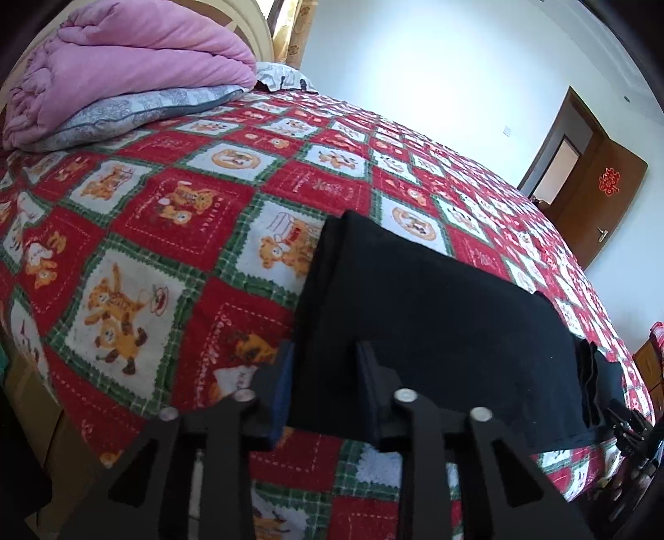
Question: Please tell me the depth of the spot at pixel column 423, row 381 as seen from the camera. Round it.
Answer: 5 in

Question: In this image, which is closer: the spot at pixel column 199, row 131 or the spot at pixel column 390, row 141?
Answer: the spot at pixel column 199, row 131

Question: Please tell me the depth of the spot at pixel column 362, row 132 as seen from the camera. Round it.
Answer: 21 in

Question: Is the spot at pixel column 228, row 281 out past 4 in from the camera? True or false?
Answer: true

